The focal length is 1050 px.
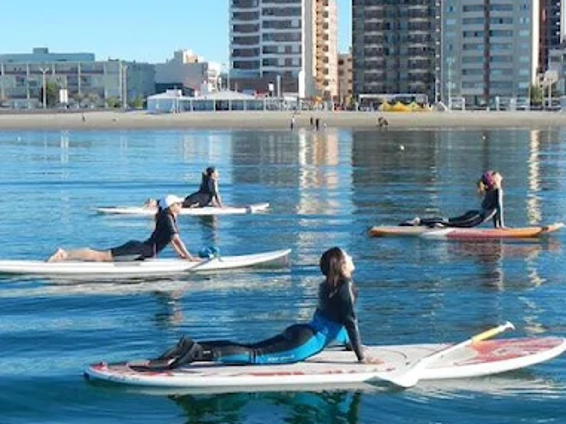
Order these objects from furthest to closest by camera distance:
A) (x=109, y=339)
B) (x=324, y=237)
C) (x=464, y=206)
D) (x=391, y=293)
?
(x=464, y=206)
(x=324, y=237)
(x=391, y=293)
(x=109, y=339)

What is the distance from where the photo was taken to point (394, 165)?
62.5 meters

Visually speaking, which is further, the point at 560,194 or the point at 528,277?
the point at 560,194

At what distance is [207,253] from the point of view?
77.8ft

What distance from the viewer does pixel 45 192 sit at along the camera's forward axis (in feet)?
154

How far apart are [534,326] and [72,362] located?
806 cm

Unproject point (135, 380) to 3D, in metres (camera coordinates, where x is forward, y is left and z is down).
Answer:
(14.39, 1.99, 2.27)

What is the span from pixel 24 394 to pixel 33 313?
5.68 meters

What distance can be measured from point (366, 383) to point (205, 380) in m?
2.18

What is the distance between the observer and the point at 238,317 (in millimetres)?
19452

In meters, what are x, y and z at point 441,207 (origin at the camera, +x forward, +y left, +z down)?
(38.28, -5.81, -0.16)

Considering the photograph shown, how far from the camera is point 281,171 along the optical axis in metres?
58.7

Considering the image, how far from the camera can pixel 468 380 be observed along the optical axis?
15.1 meters

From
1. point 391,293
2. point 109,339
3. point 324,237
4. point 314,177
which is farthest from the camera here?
point 314,177

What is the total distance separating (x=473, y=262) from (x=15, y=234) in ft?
46.8

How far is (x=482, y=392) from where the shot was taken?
48.0ft

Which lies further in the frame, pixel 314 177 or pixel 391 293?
pixel 314 177

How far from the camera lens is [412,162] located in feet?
214

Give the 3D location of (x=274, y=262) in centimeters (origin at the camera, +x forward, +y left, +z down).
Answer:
(2574, 22, 123)

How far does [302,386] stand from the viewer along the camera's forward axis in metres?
14.2

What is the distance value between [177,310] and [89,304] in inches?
78.1

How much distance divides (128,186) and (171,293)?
2832cm

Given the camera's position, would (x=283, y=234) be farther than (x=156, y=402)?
Yes
